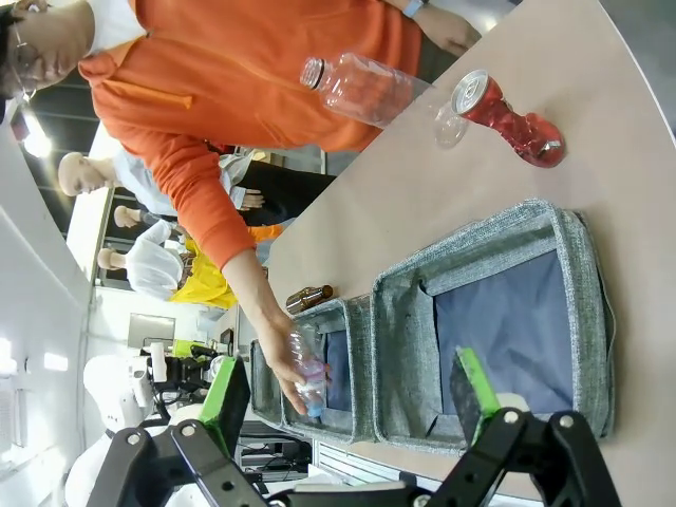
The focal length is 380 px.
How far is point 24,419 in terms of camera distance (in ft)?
7.435

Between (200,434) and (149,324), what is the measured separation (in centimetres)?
591.0

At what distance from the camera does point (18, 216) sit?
91.34 inches

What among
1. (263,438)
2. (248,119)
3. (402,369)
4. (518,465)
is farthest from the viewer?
(263,438)

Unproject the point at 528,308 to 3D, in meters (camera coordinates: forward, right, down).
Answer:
(0.363, 0.197, 0.050)

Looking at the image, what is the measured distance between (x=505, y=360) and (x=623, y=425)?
15.5cm

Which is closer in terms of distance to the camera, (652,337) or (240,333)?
(652,337)

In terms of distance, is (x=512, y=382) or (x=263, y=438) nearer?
(x=512, y=382)

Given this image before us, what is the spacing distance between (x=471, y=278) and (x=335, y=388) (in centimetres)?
40.5

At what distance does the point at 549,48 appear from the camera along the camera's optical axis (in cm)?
35.6

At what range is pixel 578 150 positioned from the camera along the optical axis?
32.7 cm

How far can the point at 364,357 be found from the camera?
1.753 feet

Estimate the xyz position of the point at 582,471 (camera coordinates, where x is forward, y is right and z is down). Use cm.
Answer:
(6.9, 5.9, 5.1)

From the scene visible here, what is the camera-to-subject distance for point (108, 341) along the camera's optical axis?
15.828ft

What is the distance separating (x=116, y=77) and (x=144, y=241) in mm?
2103

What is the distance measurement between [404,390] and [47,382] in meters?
4.036

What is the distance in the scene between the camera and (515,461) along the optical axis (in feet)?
0.297

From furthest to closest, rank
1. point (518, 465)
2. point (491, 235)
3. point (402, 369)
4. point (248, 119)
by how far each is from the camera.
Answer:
point (248, 119) → point (402, 369) → point (491, 235) → point (518, 465)

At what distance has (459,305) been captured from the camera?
0.458 m

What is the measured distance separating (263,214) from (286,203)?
4.28 inches

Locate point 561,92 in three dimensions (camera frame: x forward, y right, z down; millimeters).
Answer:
(345, 246, -186)

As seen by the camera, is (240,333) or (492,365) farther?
(240,333)

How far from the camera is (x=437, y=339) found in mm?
488
